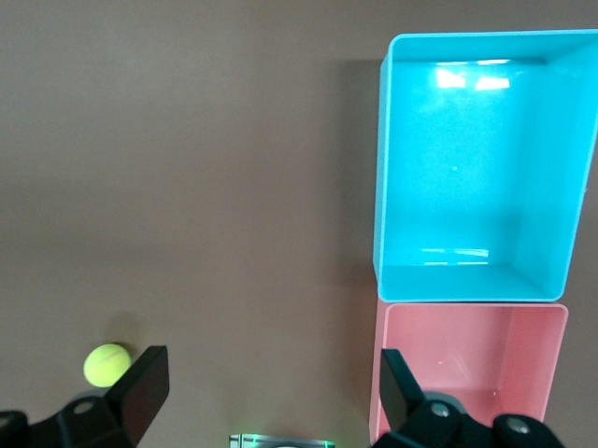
Input: the point at (90, 329) further from lens than the point at (519, 77)
True or false?
Output: true
Input: Need depth of the point at (375, 298) from the camera. Use meters.
Output: 0.579 metres or so.
Input: Compute the depth of the point at (111, 149) in camera coordinates. Use meters.
Output: Roughly 0.525 metres.
Input: From where this photo was taken, how far away is the point at (280, 265) (meters)?
Output: I'd estimate 0.568 metres.
Input: From this vantage point, how far off is the point at (120, 232) (meters)?
Output: About 0.559 metres.
Input: What distance separates the point at (442, 149) from the camera (meters)?
Output: It's roughly 0.513 metres from the lens.
